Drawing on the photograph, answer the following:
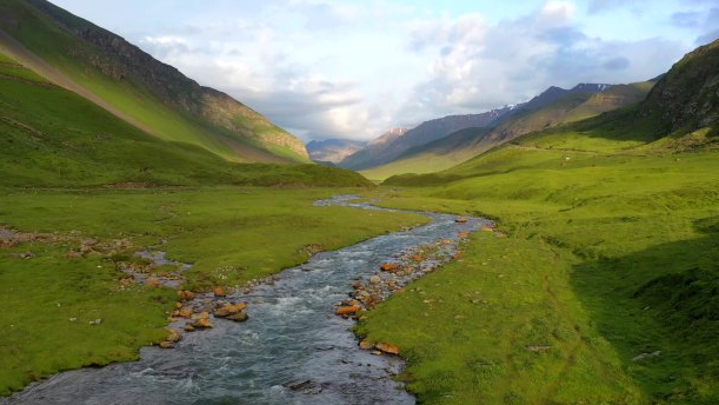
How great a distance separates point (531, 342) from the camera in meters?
27.8

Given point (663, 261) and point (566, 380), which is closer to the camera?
point (566, 380)

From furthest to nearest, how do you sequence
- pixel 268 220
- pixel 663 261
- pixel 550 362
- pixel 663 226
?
pixel 268 220 > pixel 663 226 > pixel 663 261 > pixel 550 362

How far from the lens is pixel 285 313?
3683cm

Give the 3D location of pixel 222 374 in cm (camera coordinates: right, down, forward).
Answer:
(-747, 946, 2638)

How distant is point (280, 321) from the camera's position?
1379 inches

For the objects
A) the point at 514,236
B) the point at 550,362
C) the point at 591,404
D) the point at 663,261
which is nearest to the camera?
the point at 591,404

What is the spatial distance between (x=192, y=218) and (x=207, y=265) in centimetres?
3224

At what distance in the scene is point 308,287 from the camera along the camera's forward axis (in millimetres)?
44196

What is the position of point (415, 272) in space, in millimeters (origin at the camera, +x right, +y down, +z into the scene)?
(5759, 7121, 47996)

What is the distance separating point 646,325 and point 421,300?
1519 centimetres

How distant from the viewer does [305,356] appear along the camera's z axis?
2887cm

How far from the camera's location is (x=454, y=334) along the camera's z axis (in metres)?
29.6

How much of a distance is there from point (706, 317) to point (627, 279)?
41.4 feet

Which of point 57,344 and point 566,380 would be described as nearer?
point 566,380

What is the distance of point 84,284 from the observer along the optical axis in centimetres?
3913

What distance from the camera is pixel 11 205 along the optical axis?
7380 cm

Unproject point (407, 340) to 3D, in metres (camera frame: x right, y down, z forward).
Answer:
(3.01, 8.58, 29.36)

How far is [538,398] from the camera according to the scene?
852 inches

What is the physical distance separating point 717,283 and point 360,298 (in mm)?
24837

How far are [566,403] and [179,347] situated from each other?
22287 mm

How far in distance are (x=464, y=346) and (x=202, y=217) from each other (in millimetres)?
61841
